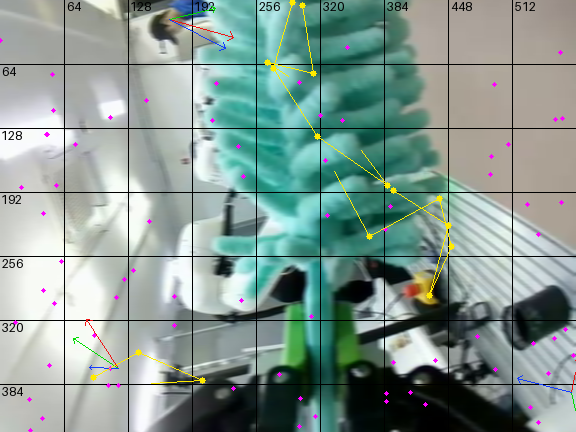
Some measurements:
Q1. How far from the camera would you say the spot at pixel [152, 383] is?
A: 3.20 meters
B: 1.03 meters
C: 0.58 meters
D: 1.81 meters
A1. A

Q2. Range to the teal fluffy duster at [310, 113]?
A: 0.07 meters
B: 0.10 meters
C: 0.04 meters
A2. B

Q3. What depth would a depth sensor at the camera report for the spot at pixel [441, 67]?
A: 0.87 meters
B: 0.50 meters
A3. B

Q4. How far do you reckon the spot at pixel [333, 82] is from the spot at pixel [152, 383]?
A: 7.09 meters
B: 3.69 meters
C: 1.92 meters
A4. B

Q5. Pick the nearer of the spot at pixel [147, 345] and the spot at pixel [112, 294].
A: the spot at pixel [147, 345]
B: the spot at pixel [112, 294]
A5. B

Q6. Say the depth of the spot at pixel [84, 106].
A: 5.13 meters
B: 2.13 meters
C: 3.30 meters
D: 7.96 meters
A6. C

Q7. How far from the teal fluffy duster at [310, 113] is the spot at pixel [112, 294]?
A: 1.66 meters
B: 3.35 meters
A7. B

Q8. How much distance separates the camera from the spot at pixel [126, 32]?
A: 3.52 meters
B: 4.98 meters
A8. B

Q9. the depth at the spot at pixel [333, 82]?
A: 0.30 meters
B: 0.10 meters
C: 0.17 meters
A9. B

